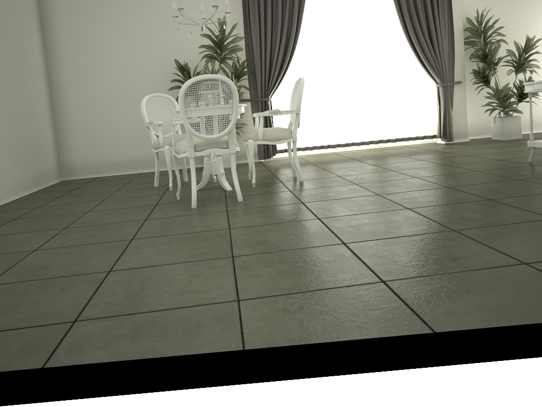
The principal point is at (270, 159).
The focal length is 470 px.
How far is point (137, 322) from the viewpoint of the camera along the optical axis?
1.70 meters

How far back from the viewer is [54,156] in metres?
6.76

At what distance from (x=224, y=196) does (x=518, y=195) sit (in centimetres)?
237

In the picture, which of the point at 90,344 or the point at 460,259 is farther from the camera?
the point at 460,259

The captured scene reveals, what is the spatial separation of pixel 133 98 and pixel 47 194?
6.73 feet

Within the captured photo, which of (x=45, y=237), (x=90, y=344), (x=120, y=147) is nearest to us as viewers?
(x=90, y=344)

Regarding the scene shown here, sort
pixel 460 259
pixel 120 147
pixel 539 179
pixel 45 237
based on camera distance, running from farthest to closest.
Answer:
pixel 120 147
pixel 539 179
pixel 45 237
pixel 460 259

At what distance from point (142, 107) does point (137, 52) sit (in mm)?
2004

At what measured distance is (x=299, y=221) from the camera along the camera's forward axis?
9.95 ft

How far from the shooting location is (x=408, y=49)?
24.1 feet

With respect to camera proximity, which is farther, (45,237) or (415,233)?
(45,237)

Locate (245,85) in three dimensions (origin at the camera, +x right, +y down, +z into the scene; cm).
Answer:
(-39, -113, 713)

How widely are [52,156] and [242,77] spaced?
9.61 ft

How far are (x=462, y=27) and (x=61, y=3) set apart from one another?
6110 millimetres

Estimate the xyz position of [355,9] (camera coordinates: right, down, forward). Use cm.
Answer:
(131, -231, 719)

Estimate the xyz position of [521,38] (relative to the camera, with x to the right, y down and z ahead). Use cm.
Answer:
(423, -203, 790)

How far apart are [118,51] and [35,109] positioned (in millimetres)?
1454

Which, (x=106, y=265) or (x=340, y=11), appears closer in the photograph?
(x=106, y=265)

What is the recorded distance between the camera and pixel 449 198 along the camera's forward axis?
335 cm

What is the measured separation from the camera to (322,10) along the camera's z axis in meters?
7.14

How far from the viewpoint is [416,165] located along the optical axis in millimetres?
5222

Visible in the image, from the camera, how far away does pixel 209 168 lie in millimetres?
4764

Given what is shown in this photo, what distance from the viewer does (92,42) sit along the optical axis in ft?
22.4
